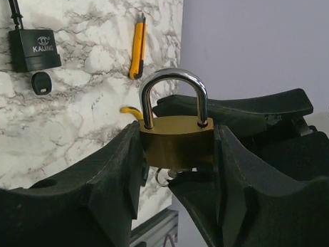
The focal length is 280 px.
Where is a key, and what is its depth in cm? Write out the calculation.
Location: (41, 84)
Opposite edges: (41, 71), (41, 95)
Span in the image = 95 - 71 = 24 px
Actual span ≈ 2.9 cm
Distance from the camera = focal length * actual span / span in the image = 280 * 2.9 / 24 = 33.8 cm
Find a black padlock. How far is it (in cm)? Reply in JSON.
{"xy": [32, 49], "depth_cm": 31.8}
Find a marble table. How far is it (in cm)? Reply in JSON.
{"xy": [89, 6], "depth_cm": 44.9}
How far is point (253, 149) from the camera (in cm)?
20.9
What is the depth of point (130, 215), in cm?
10.6
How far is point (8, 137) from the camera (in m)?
0.318
